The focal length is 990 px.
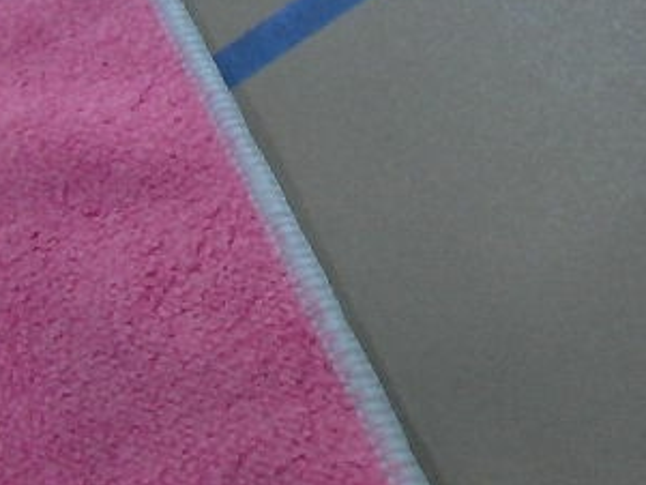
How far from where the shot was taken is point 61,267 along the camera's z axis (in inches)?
8.74

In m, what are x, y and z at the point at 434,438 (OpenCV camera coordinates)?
(0.020, 0.036, 0.180)

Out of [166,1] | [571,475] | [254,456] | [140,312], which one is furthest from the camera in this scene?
[166,1]

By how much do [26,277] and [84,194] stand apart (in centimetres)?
2.2

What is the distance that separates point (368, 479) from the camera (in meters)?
0.180

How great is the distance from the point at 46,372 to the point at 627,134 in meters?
0.128

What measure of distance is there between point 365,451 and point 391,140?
0.210 ft

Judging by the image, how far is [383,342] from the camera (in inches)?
7.52

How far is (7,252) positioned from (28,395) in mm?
34

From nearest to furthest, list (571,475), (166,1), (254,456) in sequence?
(571,475) → (254,456) → (166,1)

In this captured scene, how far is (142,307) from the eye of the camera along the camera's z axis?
21.0cm

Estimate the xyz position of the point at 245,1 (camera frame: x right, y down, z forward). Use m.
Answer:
(-0.016, -0.053, 0.231)

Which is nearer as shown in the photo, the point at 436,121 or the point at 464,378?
the point at 464,378

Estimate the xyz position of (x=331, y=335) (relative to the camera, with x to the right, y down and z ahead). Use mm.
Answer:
(2, 18, 193)

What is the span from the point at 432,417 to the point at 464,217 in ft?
0.130

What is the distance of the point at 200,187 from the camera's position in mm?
216

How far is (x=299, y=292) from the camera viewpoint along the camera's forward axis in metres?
0.199

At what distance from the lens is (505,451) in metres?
0.174

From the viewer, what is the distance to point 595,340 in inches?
6.87

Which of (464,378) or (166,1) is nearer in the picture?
(464,378)

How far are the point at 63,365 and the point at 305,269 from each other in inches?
2.20

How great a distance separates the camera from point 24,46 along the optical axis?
0.249m

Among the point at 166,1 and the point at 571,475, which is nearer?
the point at 571,475
